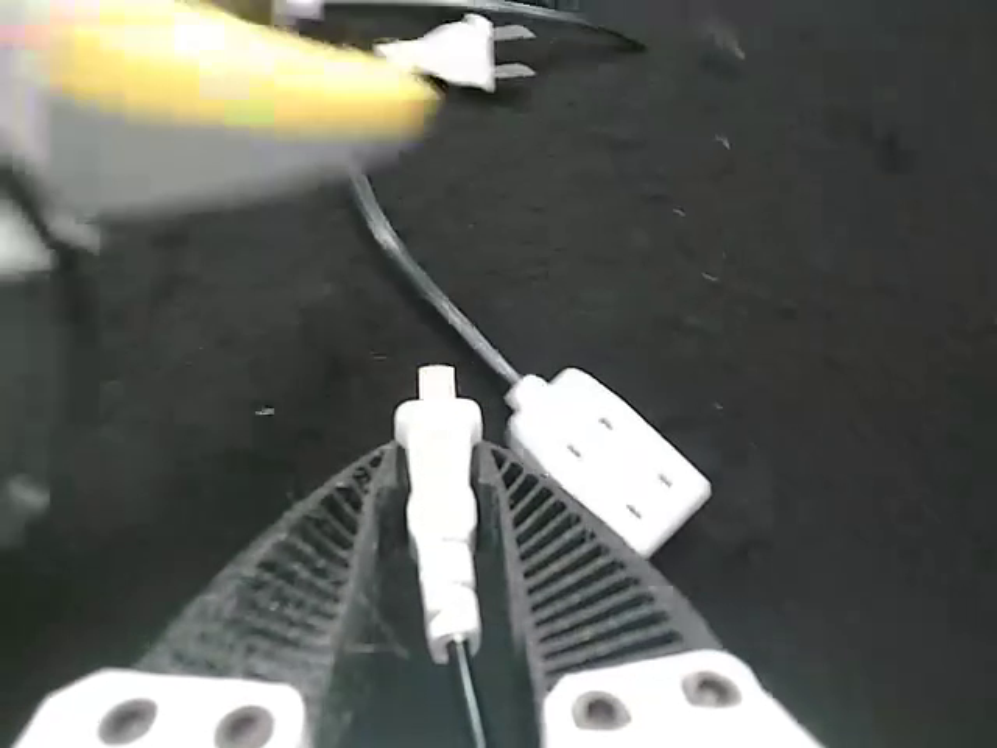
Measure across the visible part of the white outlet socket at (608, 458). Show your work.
Actual size ≈ 5.7 cm
Edges: (517, 383), (684, 521)
Size in the image = √((684 - 517)² + (521 - 383)²) = 217 px
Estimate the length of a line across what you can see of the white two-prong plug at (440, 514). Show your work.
Actual size ≈ 1.2 cm
Edges: (407, 514), (477, 514)
Size in the image = 477 - 407 = 70 px
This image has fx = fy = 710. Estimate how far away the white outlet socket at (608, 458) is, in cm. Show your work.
Distance = focal length · actual size / size in the image = 710 · 5.7 / 217 = 18.6 cm
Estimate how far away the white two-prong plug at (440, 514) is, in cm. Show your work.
Distance = focal length · actual size / size in the image = 710 · 1.2 / 70 = 12.2 cm
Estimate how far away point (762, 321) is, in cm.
22.7
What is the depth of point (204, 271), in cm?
21.6
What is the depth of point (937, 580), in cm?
19.9
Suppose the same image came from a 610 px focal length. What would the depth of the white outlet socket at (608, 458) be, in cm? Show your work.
Distance = focal length · actual size / size in the image = 610 · 5.7 / 217 = 16.0 cm
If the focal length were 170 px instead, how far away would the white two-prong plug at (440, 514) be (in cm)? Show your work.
Distance = focal length · actual size / size in the image = 170 · 1.2 / 70 = 2.9 cm
